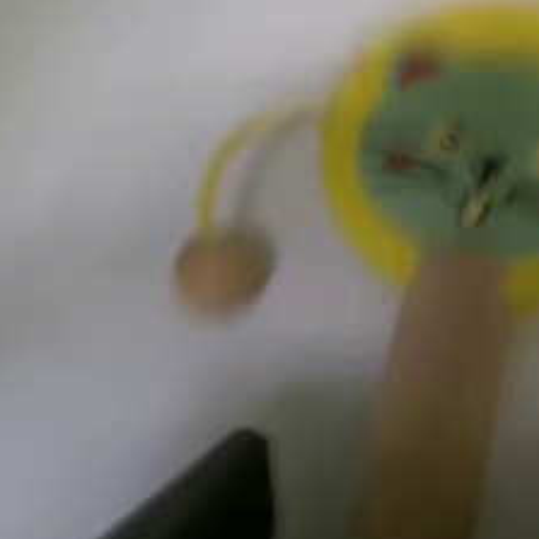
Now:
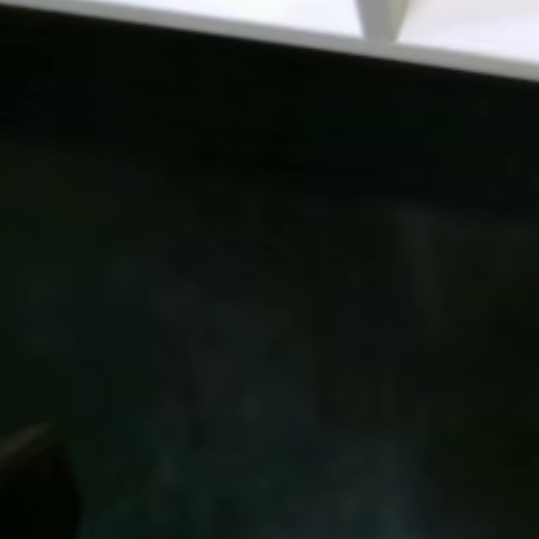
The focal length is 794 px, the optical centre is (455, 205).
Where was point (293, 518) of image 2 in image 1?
out of view
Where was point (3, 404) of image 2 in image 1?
out of view
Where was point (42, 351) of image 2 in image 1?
out of view
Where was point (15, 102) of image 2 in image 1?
out of view
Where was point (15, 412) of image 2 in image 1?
out of view
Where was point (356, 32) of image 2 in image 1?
out of view
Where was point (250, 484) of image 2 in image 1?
out of view
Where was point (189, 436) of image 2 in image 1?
out of view
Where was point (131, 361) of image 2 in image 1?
out of view
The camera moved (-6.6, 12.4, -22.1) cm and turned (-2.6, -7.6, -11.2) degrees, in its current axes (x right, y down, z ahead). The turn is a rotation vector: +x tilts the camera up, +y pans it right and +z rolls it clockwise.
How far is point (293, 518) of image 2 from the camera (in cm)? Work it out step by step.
Match in image 1: out of view, so can't triangulate
Estimated depth ≈ 33.3 cm
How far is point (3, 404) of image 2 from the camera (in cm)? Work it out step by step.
Match in image 1: out of view, so can't triangulate
Estimated depth ≈ 35.9 cm
